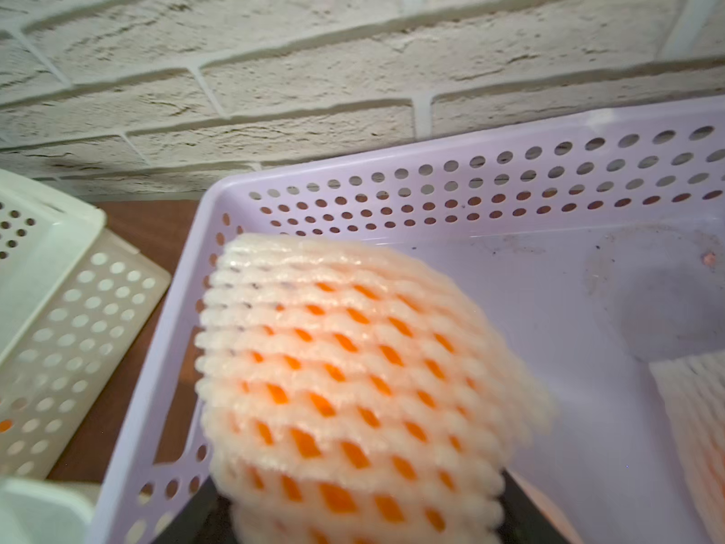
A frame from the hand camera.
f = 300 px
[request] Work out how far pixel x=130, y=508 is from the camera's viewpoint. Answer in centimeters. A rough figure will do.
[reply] Seen from the camera, pixel x=130, y=508 lies at a depth of 14 cm.
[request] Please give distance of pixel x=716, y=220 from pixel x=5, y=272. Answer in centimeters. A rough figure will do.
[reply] The estimated distance from pixel x=5, y=272 to pixel x=716, y=220 is 61 cm.
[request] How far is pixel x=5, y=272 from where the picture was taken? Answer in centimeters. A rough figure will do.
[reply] Pixel x=5, y=272 sits 33 cm from the camera.
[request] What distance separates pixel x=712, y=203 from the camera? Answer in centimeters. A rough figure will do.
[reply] Relative to the camera, pixel x=712, y=203 sits at a depth of 18 cm.
